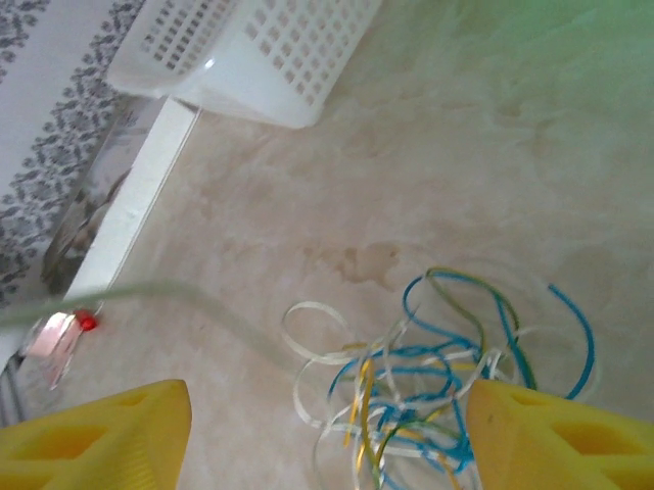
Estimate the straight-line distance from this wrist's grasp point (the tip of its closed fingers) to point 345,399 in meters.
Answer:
0.120

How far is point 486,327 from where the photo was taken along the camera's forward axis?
6.86 inches

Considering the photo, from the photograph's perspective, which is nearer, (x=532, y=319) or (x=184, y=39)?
(x=532, y=319)

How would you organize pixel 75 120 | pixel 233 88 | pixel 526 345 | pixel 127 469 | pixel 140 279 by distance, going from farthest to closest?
pixel 75 120 → pixel 140 279 → pixel 233 88 → pixel 526 345 → pixel 127 469

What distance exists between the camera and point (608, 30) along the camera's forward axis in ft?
0.625

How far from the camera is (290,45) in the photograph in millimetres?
260

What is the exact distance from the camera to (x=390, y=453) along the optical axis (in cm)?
17.9

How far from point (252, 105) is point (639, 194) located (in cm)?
22.5

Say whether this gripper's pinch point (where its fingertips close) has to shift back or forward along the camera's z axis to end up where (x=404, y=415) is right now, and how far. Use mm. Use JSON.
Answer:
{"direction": "forward", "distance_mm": 86}

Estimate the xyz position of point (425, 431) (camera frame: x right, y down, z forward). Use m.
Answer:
(0.042, 0.079, 0.172)

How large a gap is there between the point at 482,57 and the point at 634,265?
14.8 centimetres

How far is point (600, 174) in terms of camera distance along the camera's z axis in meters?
0.168

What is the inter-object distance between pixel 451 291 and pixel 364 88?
0.176 meters

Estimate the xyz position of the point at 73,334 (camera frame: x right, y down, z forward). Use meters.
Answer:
(-0.293, 0.098, 0.459)

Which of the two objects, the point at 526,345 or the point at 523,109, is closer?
the point at 526,345

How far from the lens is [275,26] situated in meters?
0.244

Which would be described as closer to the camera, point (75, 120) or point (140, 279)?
point (140, 279)

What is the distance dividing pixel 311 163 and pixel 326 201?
0.044 m

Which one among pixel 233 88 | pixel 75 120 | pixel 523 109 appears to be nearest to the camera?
pixel 523 109

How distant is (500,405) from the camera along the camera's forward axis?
78mm

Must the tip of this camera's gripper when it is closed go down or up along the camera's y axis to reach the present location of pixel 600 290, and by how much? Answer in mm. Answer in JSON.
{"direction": "up", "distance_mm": 20}

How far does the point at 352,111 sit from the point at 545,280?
18.5 centimetres

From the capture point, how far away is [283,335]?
0.824 feet

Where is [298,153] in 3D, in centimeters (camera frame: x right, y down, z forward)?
(-2.2, -7.5, 31.7)

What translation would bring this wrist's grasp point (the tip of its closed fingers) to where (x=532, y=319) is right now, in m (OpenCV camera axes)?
(0.084, -0.007, 0.070)

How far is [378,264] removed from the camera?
22.5cm

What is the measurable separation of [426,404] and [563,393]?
0.053 meters
